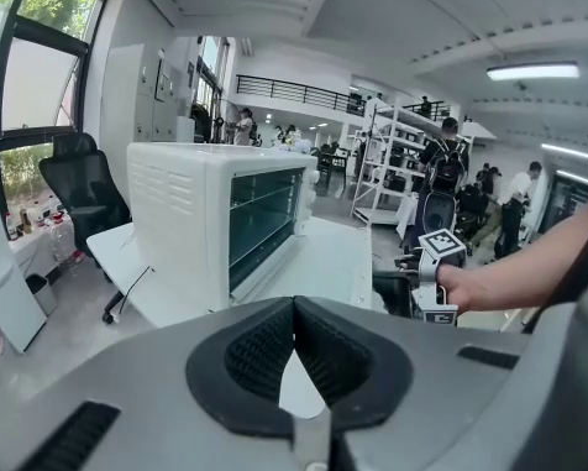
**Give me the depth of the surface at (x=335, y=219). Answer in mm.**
Around 3008 mm.

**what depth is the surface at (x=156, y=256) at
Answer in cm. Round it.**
Roughly 33 cm from the viewpoint.

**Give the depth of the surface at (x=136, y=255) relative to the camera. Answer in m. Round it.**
Depth: 0.40 m.

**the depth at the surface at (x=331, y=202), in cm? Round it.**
Roughly 383 cm from the viewpoint.

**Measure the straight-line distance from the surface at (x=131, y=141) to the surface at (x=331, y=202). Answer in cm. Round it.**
~346 cm

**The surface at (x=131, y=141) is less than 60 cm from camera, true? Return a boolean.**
false

